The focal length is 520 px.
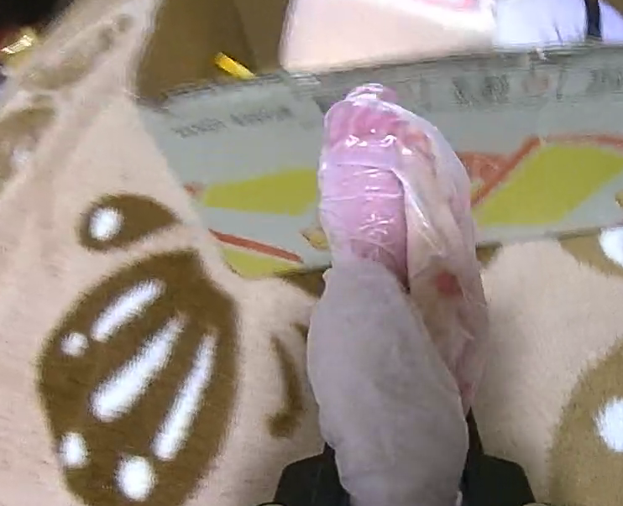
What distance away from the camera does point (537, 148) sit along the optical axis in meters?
0.176

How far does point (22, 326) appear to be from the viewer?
0.801 feet

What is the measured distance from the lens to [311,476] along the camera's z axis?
8.7cm

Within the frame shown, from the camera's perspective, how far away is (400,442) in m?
0.079

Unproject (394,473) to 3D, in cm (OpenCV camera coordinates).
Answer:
(1.3, 3.6, 7.8)

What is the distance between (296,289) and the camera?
8.98 inches

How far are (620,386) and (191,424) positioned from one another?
0.178 m

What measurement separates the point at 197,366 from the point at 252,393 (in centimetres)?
2.8

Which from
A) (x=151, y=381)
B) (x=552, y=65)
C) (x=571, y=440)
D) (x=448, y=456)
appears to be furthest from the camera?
(x=151, y=381)

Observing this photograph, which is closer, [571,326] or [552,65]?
[552,65]

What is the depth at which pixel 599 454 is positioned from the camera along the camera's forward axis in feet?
0.540

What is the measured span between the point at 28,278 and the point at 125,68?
6.96 inches

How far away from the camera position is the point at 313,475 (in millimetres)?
87

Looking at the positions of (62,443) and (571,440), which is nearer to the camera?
(571,440)

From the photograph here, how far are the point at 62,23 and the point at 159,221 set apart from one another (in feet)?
1.217

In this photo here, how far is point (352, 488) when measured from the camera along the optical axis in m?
0.081

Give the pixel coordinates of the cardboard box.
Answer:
[564, 129]

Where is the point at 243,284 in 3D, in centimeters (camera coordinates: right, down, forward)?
(-3.1, 1.4, 23.4)
